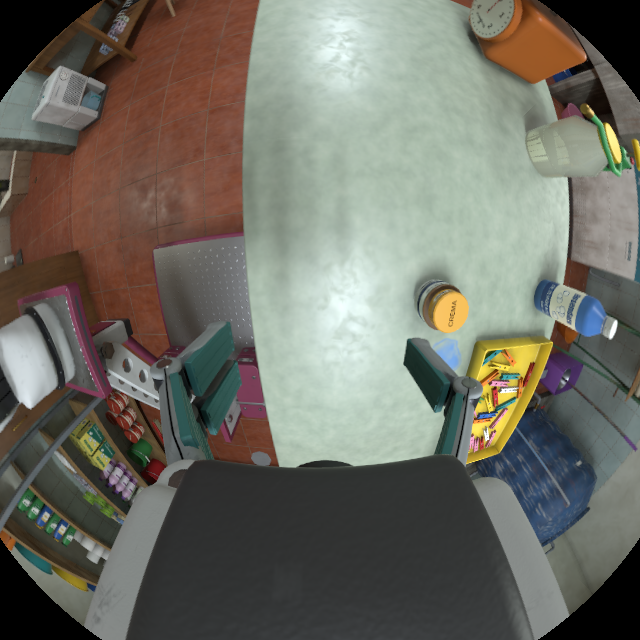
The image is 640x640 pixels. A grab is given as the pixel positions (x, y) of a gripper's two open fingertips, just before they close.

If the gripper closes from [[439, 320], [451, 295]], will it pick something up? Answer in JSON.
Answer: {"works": false, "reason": "too_narrow"}

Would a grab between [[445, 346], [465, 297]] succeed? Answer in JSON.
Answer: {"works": false, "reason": "slips"}

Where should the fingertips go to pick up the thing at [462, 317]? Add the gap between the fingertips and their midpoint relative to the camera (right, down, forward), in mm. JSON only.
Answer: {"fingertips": [[424, 329], [455, 280]], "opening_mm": 90, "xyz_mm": [182, -22, 320]}

